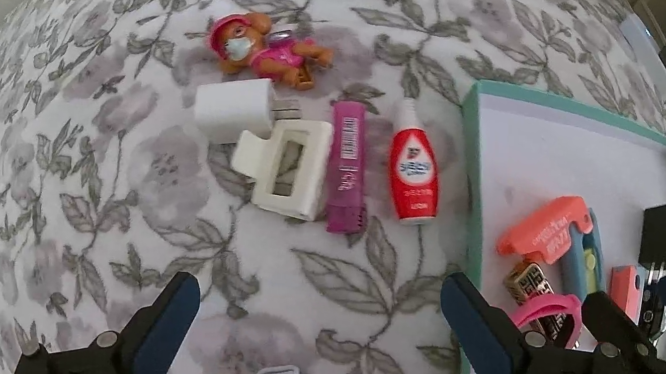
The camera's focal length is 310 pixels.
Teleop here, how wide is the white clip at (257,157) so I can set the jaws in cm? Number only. 5
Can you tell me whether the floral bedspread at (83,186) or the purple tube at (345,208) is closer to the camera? purple tube
